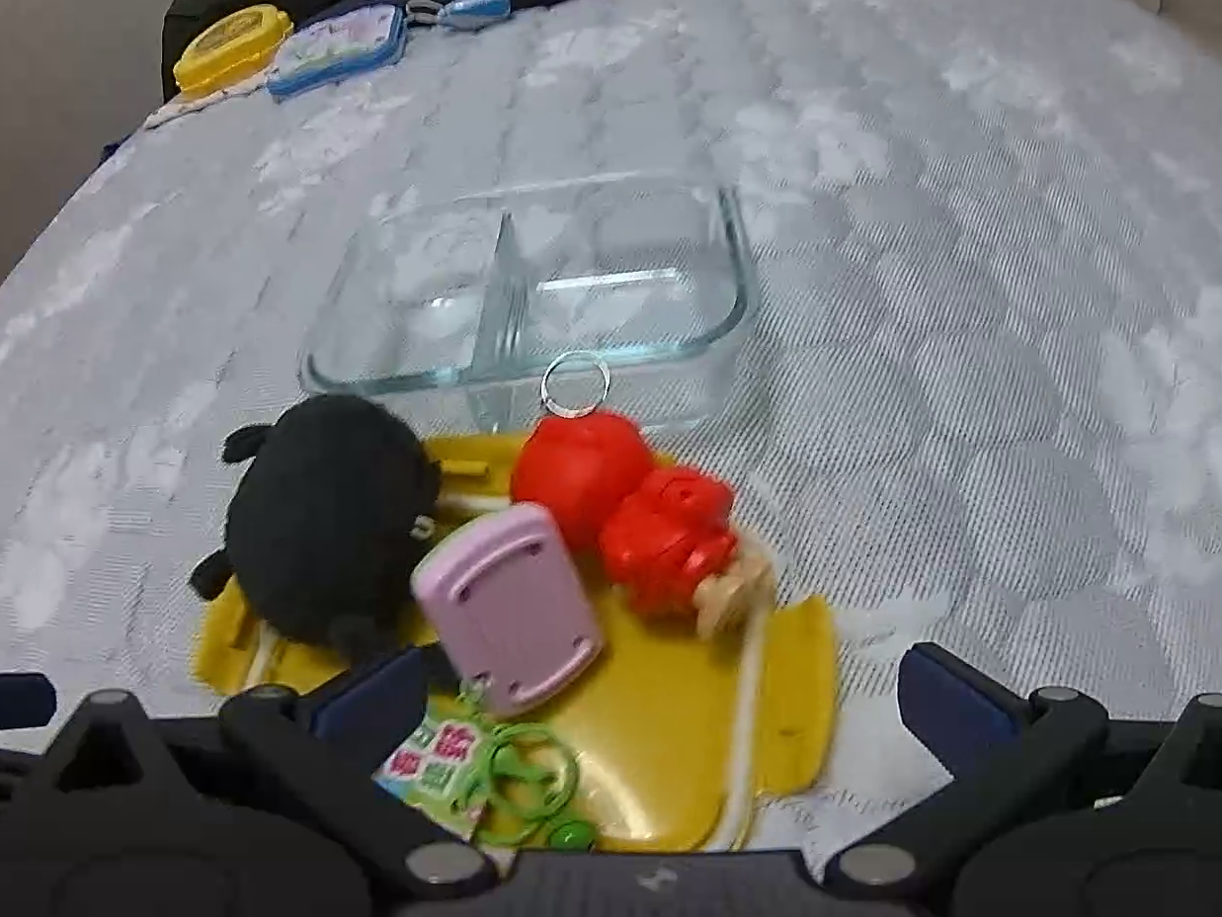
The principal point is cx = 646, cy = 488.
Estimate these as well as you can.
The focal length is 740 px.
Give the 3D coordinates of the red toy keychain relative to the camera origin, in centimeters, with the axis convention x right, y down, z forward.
(-0.9, 0.4, 23.3)
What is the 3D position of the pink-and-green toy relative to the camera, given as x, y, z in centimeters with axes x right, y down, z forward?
(-4.2, 3.5, 20.8)
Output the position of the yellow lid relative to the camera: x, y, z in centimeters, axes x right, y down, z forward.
(1.0, 8.5, 22.0)
